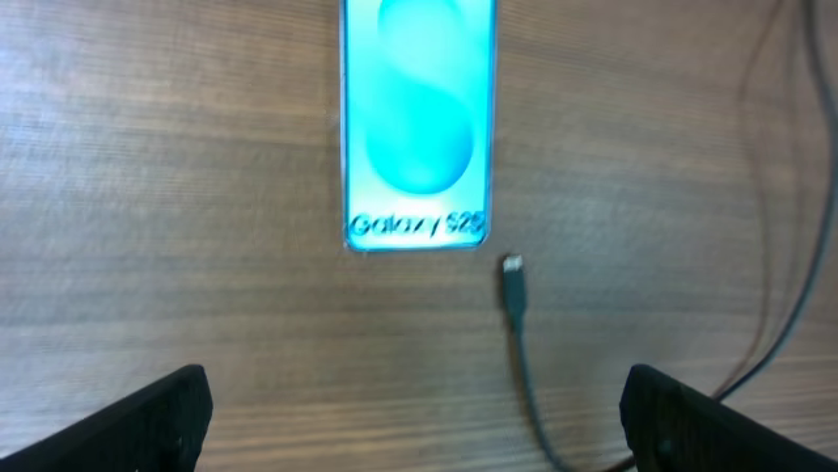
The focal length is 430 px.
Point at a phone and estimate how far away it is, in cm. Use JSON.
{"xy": [417, 47], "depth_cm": 18.8}
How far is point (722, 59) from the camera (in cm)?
24.8
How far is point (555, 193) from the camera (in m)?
0.229
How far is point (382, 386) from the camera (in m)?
0.217
